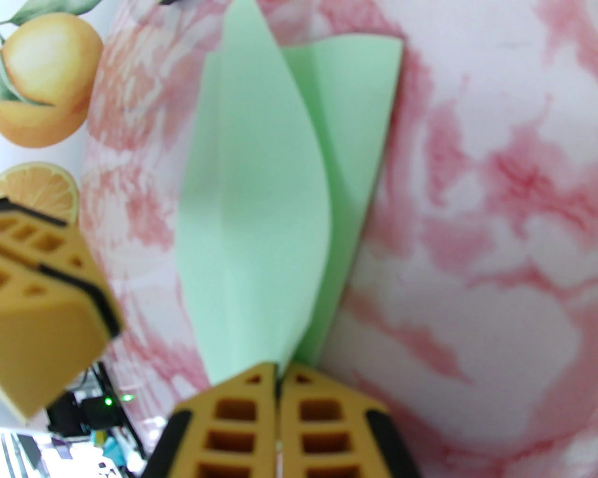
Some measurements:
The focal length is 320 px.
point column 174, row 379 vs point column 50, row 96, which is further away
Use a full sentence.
Depth comparison of point column 174, row 379 and point column 50, row 96: the farther is point column 50, row 96.

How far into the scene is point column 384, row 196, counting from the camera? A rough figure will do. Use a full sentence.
The z-distance from the camera to point column 384, row 196 is 7 centimetres.

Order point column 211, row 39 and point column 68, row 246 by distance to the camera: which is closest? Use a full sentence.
Between point column 211, row 39 and point column 68, row 246, the one more in the foreground is point column 68, row 246.

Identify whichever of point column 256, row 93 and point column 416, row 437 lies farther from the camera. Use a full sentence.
Comparing point column 256, row 93 with point column 416, row 437, the object at greater depth is point column 256, row 93.

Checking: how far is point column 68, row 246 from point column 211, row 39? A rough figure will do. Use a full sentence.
A string stretched from point column 68, row 246 to point column 211, row 39 would measure 12 centimetres.

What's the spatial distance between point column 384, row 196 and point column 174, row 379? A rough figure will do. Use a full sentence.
A straight line from point column 384, row 196 to point column 174, row 379 would be 18 centimetres long.

